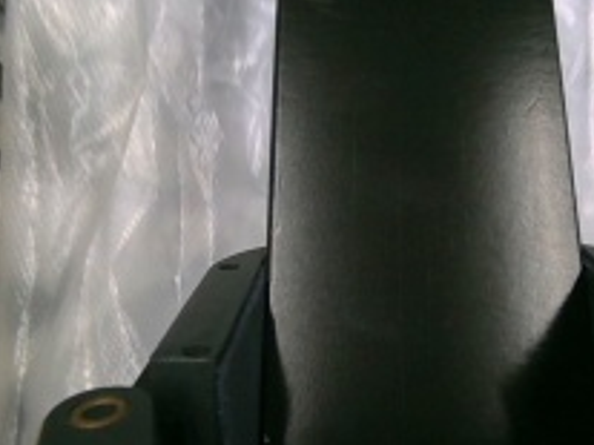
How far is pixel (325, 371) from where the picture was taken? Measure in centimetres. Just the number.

8.5

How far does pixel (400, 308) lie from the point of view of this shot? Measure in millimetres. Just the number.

87

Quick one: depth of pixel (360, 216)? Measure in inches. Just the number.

3.6

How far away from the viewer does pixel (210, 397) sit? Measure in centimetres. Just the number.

6.9

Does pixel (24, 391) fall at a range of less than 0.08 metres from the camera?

nope

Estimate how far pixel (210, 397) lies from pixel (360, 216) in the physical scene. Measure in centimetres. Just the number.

3.6

